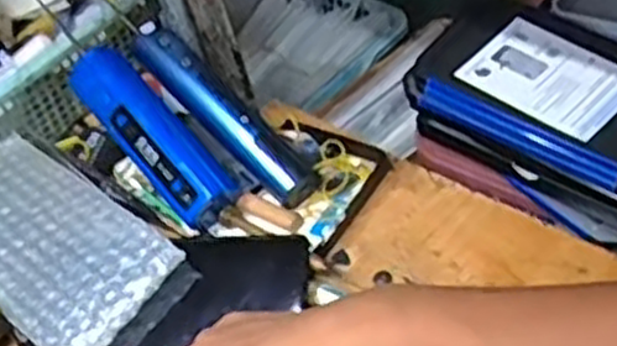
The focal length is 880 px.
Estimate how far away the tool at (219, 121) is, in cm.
56.2
